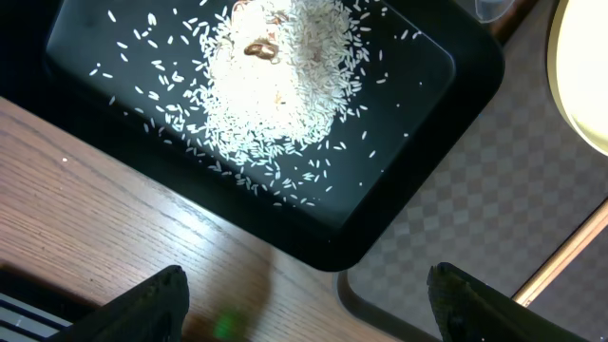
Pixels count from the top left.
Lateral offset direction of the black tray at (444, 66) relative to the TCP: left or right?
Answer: right
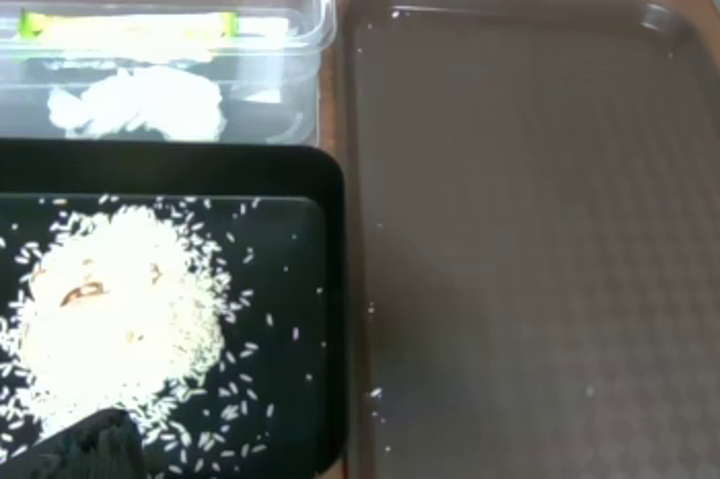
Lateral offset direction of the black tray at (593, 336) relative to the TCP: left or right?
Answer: right
